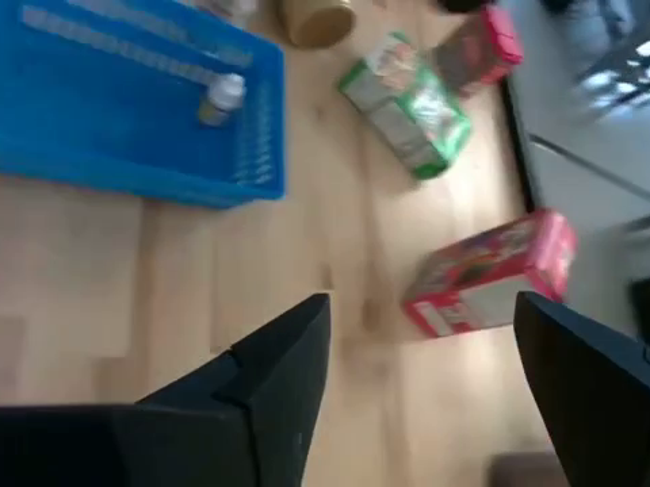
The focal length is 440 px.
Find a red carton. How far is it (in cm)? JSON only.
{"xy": [509, 261], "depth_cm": 30.5}
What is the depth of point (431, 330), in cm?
36.5
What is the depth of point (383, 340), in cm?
34.8
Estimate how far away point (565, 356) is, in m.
0.083
